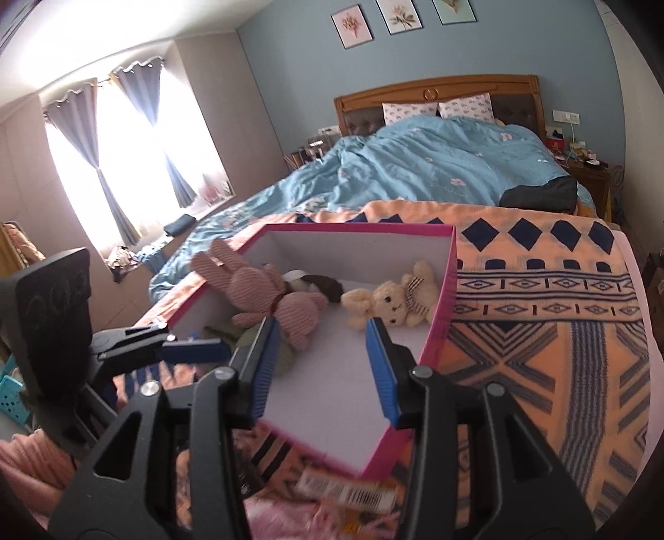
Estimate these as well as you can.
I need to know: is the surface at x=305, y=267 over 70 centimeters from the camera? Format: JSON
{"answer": false}
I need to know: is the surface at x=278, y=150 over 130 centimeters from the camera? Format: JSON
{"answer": true}
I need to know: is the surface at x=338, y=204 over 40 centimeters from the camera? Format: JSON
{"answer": true}
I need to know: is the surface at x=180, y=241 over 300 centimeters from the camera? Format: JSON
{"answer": false}
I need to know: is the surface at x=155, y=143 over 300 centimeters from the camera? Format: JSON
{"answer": false}
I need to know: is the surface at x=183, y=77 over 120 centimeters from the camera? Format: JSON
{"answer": true}
